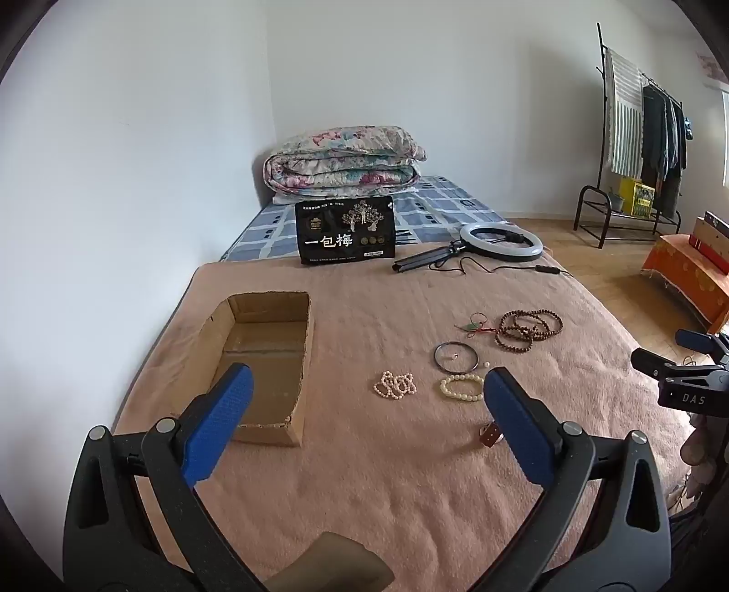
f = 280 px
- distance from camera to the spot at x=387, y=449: 29.4 cm
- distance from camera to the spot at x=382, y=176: 122.9 cm
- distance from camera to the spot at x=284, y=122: 143.5 cm
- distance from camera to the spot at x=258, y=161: 119.1 cm
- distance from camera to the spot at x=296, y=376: 38.9 cm
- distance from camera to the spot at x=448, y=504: 22.6 cm
